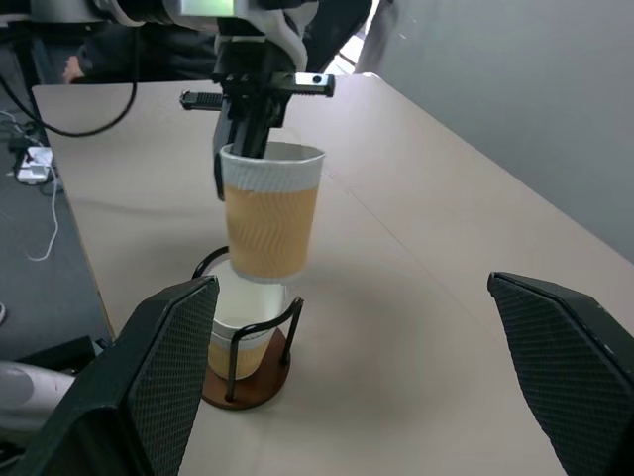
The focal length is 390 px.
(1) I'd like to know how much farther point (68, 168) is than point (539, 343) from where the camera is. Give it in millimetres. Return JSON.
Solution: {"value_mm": 455}
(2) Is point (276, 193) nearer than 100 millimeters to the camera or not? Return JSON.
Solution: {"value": false}
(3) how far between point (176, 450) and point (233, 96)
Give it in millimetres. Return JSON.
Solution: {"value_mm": 242}
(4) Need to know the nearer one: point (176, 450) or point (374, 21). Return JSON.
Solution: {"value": "point (176, 450)"}
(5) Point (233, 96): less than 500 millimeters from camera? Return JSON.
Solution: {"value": true}
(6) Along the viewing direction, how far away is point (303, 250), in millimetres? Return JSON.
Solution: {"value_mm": 285}
